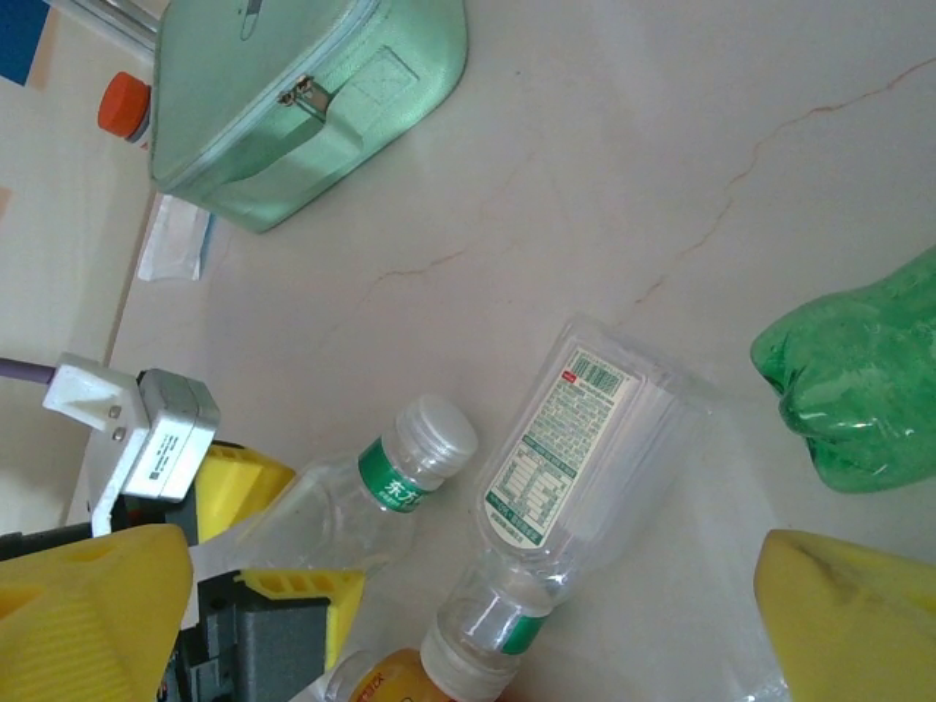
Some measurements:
How far are the fingers' ends from the green bottle?
Answer:
The gap is 13.4 cm.
How far must you still advance to be level with the mint-green case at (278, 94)?
Answer:
Around 31.2 cm forward.
The mint-green case — how much sideways and how much up or down to line up?
Answer:
Shift it 11.8 cm to the left and 5.6 cm up.
